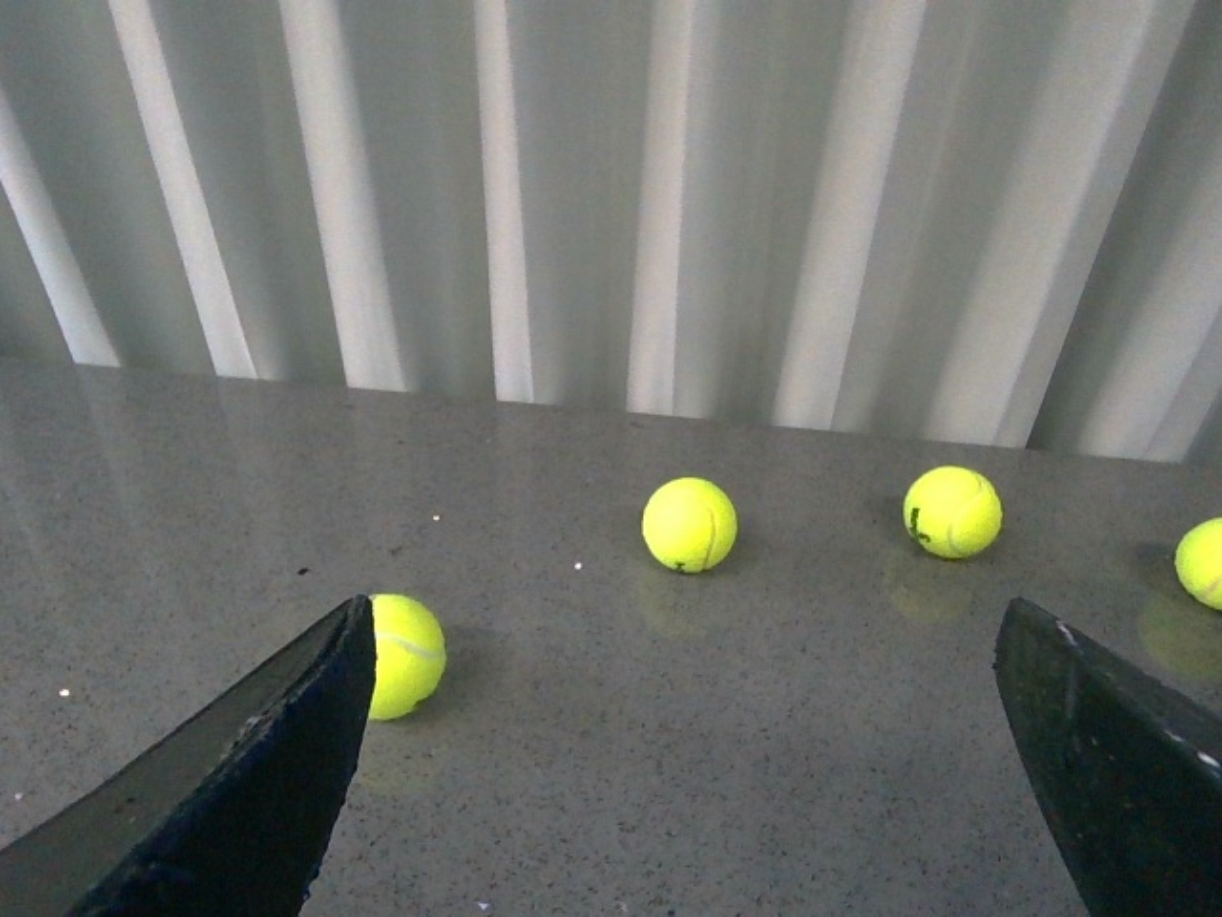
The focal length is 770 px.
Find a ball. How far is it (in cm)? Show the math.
Pixel: (690, 524)
Edges: (642, 525), (736, 525)
Size in pixels = 736 - 642 = 94 px
True size ≈ 6.6 cm
Distance from the camera = focal length * true size / size in pixels = 770 * 6.6 / 94 = 54.1 cm
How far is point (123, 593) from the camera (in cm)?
50.7
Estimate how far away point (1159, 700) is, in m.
0.078
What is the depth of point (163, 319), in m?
0.817
